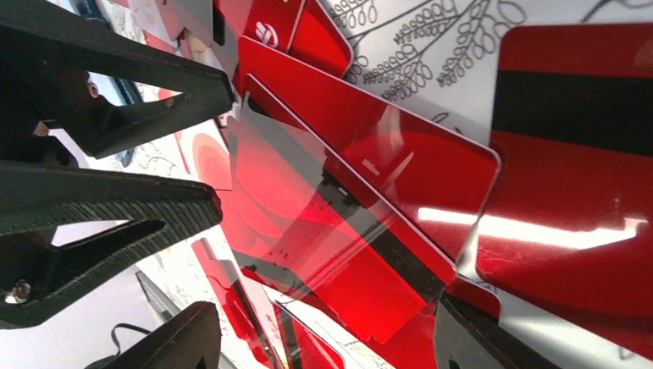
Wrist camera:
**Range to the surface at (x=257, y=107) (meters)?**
0.123 m

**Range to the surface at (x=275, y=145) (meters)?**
0.124 m

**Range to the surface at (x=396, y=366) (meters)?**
0.124 m

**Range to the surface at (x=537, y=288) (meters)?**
0.074 m

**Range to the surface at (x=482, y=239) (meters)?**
0.079 m

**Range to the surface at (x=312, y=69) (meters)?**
0.097 m

